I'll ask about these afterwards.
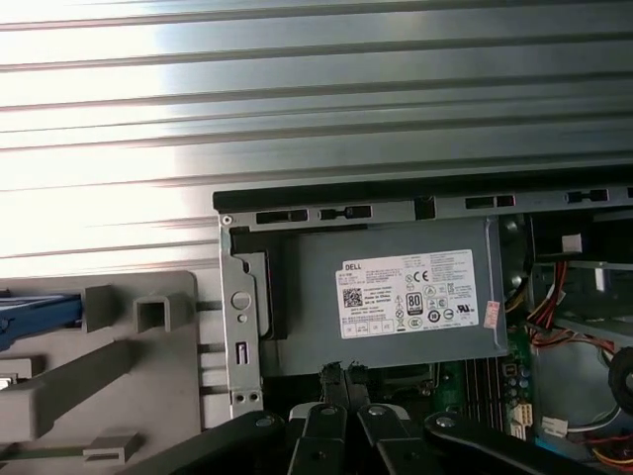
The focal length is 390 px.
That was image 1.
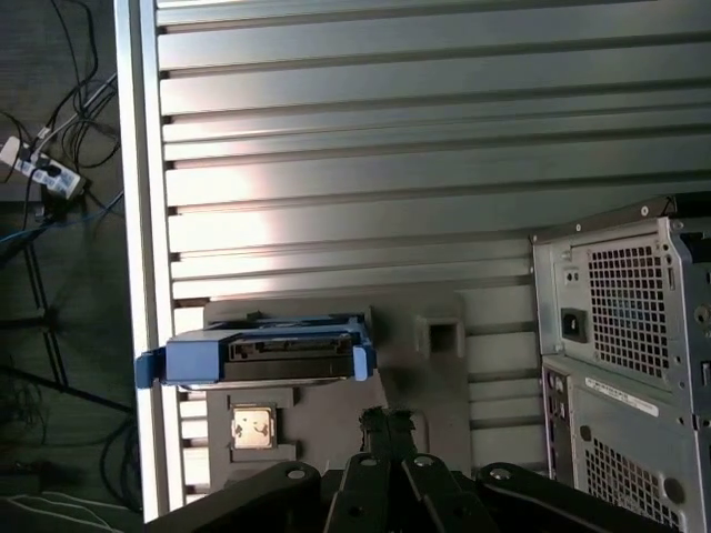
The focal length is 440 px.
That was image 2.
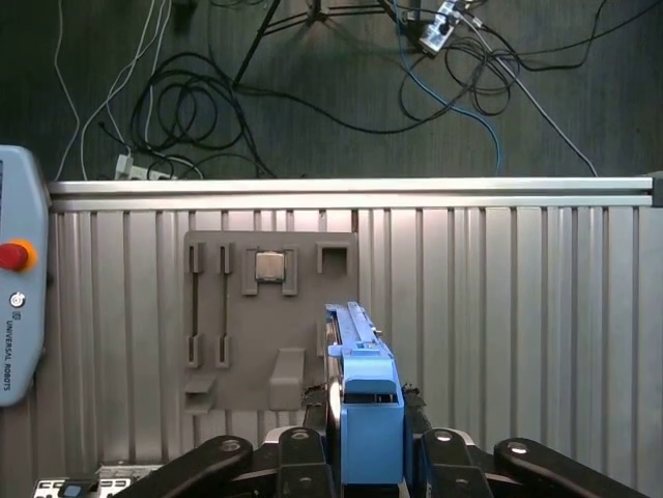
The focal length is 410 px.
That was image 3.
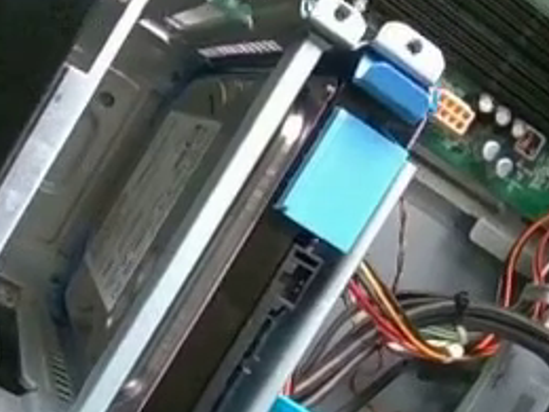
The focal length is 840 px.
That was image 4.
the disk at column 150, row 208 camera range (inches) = 10.1
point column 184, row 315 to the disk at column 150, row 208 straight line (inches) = 2.8
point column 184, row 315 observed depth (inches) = 7.7
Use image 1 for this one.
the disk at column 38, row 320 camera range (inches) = 10.7
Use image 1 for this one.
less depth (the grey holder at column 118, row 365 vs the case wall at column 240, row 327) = case wall
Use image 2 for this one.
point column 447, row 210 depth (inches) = 14.7
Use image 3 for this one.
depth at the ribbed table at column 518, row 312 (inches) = 20.0
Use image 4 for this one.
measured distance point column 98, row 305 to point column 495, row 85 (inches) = 7.6
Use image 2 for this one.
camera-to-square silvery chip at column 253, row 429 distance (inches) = 13.8
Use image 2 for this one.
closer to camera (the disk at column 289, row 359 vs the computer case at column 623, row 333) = disk
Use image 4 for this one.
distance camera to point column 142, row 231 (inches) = 10.0
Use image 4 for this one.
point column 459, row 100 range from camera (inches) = 13.7
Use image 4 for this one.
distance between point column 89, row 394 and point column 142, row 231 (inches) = 3.0
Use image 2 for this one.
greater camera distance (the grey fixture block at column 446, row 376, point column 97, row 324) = point column 97, row 324
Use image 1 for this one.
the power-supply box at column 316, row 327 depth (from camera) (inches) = 8.4
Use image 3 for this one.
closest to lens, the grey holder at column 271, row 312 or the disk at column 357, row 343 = disk
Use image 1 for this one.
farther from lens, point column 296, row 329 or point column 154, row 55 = point column 154, row 55
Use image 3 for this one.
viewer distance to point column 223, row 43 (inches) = 51.5
